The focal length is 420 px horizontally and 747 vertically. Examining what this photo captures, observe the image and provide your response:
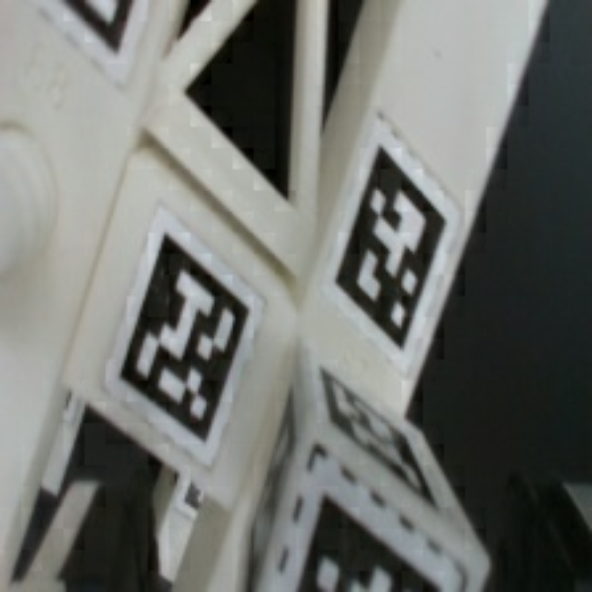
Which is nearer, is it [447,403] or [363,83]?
[363,83]

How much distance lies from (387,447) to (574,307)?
188 mm

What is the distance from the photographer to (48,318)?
0.082 m

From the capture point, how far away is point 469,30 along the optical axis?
9.2 cm

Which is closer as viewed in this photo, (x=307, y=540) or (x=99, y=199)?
(x=307, y=540)

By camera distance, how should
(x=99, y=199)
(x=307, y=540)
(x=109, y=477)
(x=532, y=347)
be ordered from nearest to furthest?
(x=307, y=540) → (x=99, y=199) → (x=109, y=477) → (x=532, y=347)

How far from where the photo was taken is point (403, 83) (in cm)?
9.1

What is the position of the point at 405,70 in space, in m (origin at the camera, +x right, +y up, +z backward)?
(0.023, 0.027, -0.090)

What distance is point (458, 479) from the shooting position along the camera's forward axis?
217 mm

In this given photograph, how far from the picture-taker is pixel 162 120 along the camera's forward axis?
3.49 inches

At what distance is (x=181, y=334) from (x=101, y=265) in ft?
0.056

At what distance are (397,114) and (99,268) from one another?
65 millimetres

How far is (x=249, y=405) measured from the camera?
94mm

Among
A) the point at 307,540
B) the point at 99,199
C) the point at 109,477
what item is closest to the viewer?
the point at 307,540

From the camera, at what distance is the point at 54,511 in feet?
0.608

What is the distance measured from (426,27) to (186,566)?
0.100m

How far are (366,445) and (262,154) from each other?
0.118 metres

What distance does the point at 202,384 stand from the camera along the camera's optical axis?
9.1 cm

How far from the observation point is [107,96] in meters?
0.079

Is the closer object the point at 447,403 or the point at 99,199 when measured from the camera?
the point at 99,199

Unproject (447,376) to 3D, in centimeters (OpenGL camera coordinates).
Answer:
(7.3, -2.4, -20.6)

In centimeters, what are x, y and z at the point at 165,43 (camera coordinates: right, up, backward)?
(-2.7, 2.8, -8.4)
